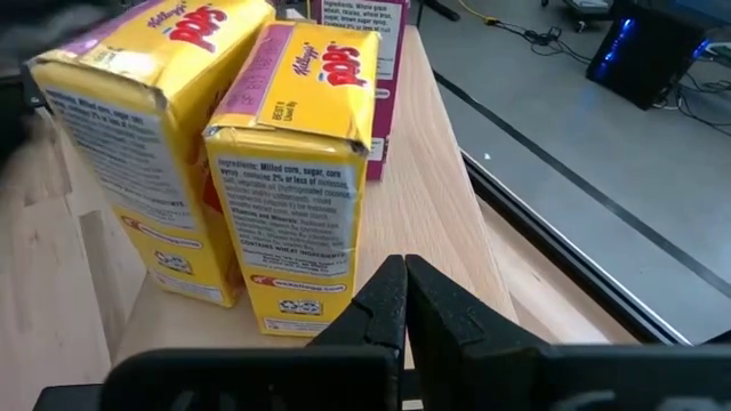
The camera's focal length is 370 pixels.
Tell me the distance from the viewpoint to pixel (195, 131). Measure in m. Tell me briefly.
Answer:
0.11 meters or so.
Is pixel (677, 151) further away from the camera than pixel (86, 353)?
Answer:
yes
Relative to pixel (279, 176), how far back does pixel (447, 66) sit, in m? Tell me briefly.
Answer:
By about 2.41 meters.
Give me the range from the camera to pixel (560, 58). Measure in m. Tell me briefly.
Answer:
2.74 meters or so.
